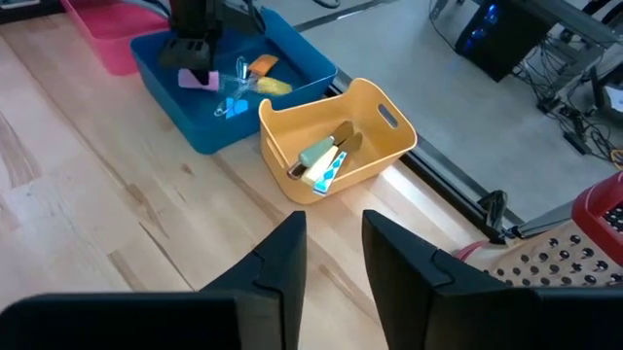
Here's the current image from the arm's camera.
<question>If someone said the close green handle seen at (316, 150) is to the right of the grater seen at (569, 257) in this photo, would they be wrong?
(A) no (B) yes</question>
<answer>B</answer>
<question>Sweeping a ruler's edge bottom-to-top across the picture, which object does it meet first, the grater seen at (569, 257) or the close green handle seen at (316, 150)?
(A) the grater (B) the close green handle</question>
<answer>A</answer>
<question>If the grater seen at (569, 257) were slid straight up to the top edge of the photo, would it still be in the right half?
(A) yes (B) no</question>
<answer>A</answer>
